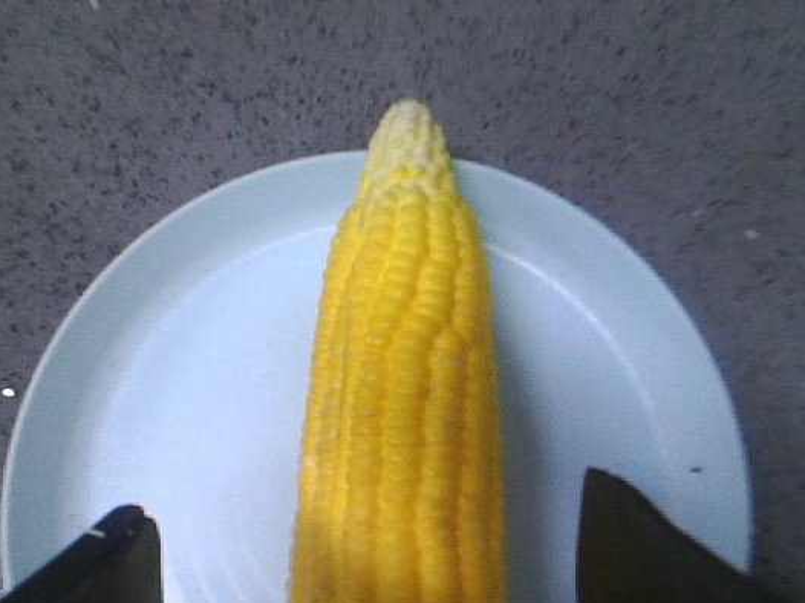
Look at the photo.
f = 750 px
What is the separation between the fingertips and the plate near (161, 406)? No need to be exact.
Roughly 11 cm
